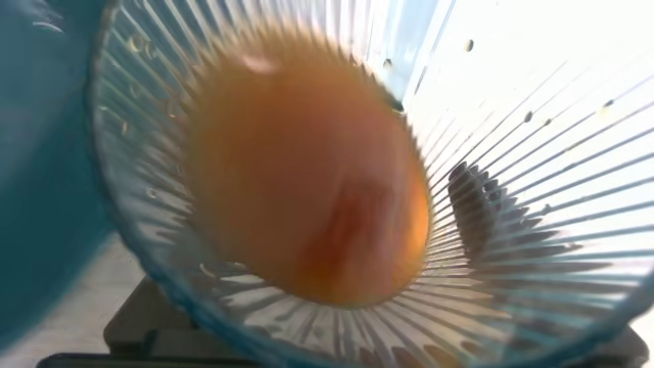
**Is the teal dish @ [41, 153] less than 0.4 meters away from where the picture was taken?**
yes

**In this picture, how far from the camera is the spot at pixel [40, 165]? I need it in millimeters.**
About 172 millimeters from the camera.

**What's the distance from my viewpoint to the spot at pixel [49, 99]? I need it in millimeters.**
Estimated at 175 millimeters.

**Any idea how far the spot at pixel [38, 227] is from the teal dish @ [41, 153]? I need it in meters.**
I'd say 0.039 meters.

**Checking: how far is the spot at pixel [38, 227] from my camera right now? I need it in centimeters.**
The spot at pixel [38, 227] sits about 17.1 centimeters away.

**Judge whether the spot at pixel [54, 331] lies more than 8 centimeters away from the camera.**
yes

